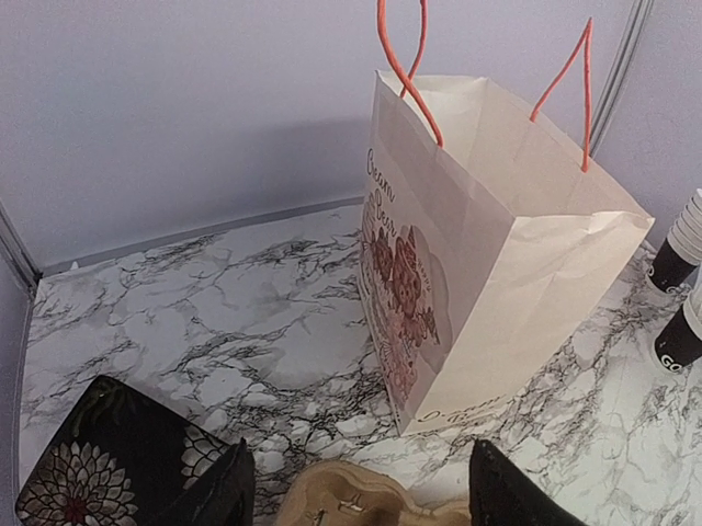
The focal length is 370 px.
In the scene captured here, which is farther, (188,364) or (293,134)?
(293,134)

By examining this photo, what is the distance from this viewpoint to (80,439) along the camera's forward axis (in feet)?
0.904

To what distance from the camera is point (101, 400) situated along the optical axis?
1.001 feet

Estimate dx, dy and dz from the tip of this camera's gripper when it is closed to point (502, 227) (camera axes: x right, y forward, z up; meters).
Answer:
(0.063, 0.063, 0.072)

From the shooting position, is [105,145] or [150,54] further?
[105,145]

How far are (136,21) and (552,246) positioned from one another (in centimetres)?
46.4

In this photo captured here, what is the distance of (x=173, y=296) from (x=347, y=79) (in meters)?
0.373

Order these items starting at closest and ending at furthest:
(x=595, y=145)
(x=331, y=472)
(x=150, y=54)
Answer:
(x=331, y=472), (x=150, y=54), (x=595, y=145)

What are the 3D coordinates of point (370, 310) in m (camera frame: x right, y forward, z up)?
(0.013, 0.408, -0.044)

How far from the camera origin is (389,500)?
266mm

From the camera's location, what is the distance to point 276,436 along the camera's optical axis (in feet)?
1.082

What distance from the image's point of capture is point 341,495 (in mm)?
280

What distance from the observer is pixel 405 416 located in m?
0.320

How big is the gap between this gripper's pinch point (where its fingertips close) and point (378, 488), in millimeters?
215

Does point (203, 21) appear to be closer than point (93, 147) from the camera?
Yes

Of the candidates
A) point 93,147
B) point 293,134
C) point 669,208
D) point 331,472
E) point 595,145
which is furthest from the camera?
point 595,145

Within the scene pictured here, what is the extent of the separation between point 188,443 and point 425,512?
0.221 metres

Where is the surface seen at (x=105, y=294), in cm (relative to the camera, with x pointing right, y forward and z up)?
(-34.0, 42.0, -3.2)

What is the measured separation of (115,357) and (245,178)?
308 millimetres

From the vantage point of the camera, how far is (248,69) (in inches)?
16.02

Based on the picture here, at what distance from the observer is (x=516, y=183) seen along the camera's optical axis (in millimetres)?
295

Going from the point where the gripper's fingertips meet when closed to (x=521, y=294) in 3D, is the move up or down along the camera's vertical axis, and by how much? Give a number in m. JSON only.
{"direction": "up", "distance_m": 0.040}

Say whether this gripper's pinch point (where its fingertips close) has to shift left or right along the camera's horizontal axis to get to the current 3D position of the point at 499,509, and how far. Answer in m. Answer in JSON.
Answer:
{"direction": "right", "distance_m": 0.031}

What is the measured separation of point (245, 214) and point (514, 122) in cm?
42.2

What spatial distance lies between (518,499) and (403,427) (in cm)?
28.7

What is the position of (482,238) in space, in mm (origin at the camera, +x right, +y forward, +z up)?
(60, 171, 16)

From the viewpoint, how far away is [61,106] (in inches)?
12.75
